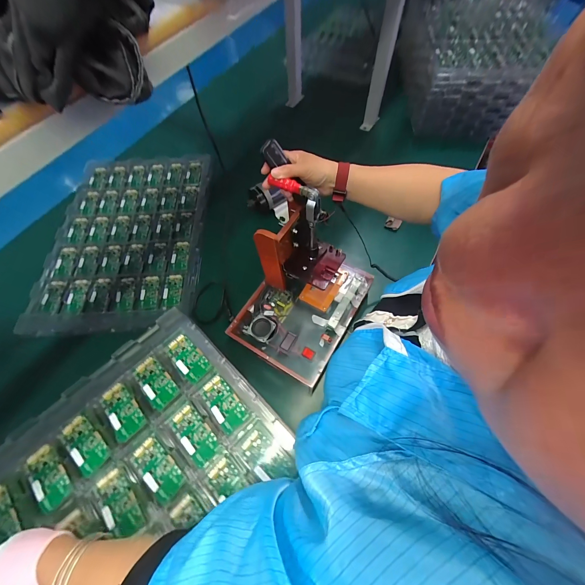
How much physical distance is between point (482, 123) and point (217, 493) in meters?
1.236

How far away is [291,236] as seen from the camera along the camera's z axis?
523 mm

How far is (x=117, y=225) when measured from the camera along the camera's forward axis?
0.846m

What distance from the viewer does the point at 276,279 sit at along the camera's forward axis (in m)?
0.625

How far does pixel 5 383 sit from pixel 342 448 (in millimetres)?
1063

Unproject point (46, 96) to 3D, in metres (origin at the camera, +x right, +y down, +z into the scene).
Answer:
(-0.211, -0.168, 0.232)

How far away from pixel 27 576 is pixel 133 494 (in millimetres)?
126

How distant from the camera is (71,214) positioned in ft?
2.829

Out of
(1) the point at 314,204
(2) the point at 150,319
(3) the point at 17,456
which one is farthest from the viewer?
(2) the point at 150,319

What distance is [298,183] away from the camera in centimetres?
43.1

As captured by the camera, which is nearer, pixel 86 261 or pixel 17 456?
pixel 17 456

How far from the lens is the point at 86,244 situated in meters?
0.817

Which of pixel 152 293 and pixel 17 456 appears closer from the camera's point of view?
pixel 17 456

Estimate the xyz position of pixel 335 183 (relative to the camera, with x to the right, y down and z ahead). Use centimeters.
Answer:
(7.4, -18.5, 45.7)

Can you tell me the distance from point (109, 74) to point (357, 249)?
26.31 inches

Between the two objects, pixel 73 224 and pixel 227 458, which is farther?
pixel 73 224

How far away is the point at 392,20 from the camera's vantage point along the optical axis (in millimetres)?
1130

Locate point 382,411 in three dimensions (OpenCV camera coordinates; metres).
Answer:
(0.066, 0.087, 0.198)

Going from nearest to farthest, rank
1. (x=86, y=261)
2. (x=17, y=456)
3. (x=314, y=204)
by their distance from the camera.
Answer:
(x=314, y=204), (x=17, y=456), (x=86, y=261)

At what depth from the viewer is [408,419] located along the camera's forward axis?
0.179 m

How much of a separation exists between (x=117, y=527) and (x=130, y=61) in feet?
2.003

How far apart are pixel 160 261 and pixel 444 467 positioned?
0.811 meters

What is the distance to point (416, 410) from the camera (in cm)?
18.1
